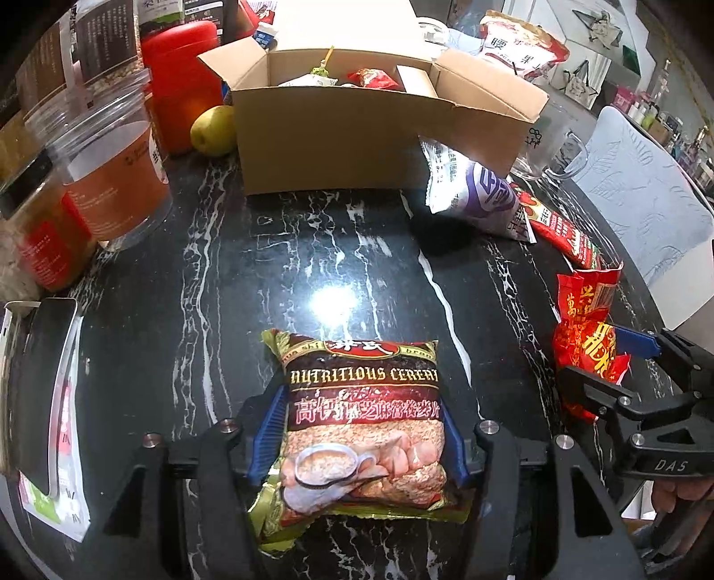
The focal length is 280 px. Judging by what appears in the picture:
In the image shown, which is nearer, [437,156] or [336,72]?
[437,156]

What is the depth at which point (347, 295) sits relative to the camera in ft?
0.502

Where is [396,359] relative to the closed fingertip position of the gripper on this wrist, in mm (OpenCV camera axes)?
(14, -15, -38)

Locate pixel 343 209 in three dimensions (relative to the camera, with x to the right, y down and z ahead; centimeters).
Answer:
(-0.9, -6.7, 19.1)

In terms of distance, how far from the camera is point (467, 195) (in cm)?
15.0

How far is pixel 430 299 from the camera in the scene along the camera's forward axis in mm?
157

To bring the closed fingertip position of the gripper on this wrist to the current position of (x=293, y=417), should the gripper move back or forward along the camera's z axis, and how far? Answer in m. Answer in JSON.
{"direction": "back", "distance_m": 0.052}

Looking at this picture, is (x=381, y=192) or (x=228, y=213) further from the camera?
(x=381, y=192)

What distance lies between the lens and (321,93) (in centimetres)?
12.8

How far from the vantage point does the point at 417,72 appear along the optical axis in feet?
0.882

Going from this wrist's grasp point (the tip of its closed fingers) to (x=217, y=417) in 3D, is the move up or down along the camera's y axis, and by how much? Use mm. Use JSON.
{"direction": "down", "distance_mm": 20}

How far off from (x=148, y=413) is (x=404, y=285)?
16.3 cm

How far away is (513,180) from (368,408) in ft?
1.011

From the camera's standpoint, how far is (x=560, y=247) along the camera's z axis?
0.199 meters

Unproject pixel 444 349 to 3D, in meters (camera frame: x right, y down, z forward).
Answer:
(0.048, 0.026, 0.142)

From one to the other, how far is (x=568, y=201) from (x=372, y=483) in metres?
0.390

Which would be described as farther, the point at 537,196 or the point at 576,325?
the point at 537,196

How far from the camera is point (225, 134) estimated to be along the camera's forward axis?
19.6cm

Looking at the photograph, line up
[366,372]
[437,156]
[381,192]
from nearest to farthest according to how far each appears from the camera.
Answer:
[366,372], [437,156], [381,192]

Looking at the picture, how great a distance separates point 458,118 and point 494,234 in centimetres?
9.6

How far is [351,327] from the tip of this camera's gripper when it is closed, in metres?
0.025

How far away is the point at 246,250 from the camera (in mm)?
163

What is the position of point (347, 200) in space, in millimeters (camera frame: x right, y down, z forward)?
(-6, -76, 197)

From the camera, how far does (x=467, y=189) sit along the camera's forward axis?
0.149 m

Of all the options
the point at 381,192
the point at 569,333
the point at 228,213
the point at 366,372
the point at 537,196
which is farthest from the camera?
the point at 537,196

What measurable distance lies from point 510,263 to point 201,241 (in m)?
0.225

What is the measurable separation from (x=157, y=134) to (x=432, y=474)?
0.314 m
